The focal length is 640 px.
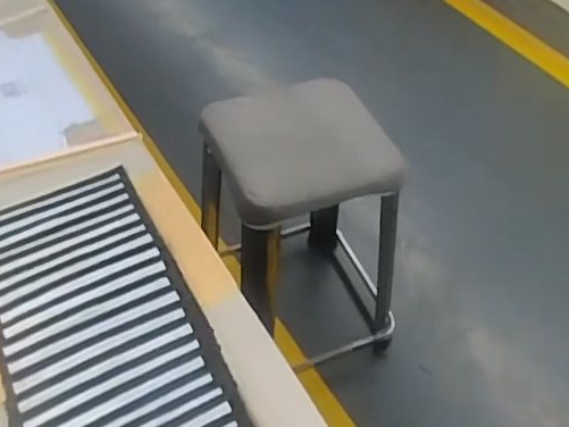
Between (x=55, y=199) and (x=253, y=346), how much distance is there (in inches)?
11.09

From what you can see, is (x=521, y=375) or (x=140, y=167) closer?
(x=140, y=167)

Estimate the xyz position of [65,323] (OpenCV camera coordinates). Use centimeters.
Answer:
(-19.9, 9.9, 59.2)

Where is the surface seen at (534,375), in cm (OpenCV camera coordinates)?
(58.7, 38.0, 148.6)

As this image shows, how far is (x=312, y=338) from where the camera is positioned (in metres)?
1.474

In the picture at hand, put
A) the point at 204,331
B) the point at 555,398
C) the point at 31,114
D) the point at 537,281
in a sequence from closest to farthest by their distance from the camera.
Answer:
the point at 204,331, the point at 31,114, the point at 555,398, the point at 537,281

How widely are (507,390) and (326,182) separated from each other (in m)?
0.752

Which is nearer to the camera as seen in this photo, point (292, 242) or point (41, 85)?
point (41, 85)

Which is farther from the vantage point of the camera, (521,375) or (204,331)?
(521,375)

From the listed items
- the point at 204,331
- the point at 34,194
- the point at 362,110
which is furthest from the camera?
the point at 362,110

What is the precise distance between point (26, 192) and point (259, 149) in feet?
1.453

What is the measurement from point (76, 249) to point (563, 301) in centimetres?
137.6

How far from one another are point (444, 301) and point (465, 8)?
133.0 centimetres

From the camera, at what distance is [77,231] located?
66.9 centimetres

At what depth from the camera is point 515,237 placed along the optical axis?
170.3 centimetres

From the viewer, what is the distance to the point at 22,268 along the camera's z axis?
0.633m

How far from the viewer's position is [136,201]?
69.3 centimetres

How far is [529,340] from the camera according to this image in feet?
4.990

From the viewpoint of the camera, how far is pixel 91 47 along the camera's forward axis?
2.212m

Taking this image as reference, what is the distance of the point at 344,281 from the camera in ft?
5.021

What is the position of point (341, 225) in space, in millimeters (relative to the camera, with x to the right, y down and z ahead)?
(142, 30, 1596)

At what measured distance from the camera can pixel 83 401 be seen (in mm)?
545

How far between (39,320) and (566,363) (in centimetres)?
133.1
